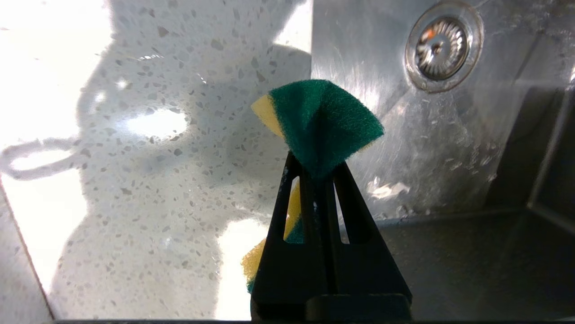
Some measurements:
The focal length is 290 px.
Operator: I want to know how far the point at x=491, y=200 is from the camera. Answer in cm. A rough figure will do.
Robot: I'd estimate 51 centimeters.
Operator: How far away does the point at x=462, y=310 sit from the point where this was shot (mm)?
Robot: The camera is 339 millimeters from the point at x=462, y=310.
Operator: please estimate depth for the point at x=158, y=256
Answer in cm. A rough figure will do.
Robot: Around 17 centimeters.
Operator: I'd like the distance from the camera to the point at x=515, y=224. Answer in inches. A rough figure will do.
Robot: Around 19 inches.
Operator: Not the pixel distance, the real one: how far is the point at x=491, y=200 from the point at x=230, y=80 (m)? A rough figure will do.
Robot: It's about 0.54 meters.
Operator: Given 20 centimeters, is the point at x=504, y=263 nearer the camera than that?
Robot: No
